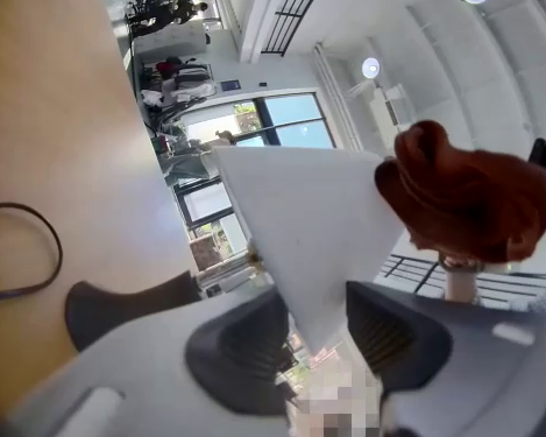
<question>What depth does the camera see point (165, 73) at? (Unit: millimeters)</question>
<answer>2593 millimeters</answer>
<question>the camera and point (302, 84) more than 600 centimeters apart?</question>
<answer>no</answer>
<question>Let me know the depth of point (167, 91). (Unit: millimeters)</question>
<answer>2647 millimeters</answer>
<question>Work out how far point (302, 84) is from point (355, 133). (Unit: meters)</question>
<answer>1.929 meters</answer>
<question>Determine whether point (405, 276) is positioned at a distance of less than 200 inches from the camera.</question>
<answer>yes</answer>
